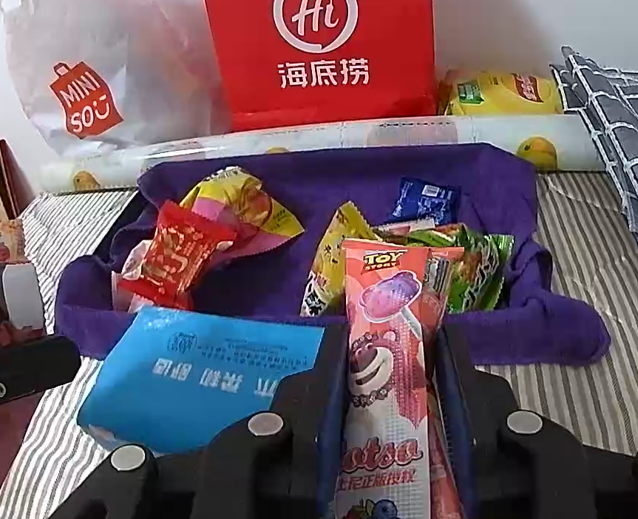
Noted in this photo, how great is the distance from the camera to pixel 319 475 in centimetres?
7.5

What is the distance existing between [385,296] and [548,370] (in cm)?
18.3

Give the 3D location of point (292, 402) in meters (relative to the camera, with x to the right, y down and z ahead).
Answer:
(-0.006, 0.030, 0.092)

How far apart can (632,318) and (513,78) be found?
1.075ft

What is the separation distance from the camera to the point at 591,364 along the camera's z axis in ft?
0.779

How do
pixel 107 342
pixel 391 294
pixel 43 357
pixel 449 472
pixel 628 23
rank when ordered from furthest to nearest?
pixel 628 23 > pixel 107 342 > pixel 43 357 > pixel 391 294 > pixel 449 472

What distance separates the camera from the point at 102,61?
1.361ft

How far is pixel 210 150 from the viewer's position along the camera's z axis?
17.35 inches

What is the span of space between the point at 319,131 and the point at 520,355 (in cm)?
27.6

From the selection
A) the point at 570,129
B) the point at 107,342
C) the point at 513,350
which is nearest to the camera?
the point at 513,350

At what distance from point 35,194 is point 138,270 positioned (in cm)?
71.4

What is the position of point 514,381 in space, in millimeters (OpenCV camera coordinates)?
(112, 74, 243)

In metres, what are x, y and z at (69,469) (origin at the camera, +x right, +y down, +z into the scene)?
(-0.164, 0.135, 0.237)

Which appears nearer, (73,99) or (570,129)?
(570,129)

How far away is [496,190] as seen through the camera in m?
0.340

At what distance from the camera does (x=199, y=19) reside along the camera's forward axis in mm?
525

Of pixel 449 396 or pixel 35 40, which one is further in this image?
pixel 35 40

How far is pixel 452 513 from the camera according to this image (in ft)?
0.269

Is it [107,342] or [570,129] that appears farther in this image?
[570,129]

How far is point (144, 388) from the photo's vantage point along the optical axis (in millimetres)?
210

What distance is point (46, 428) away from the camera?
0.264 metres

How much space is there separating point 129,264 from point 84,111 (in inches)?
10.73

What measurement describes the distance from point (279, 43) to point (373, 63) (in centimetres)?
9.8
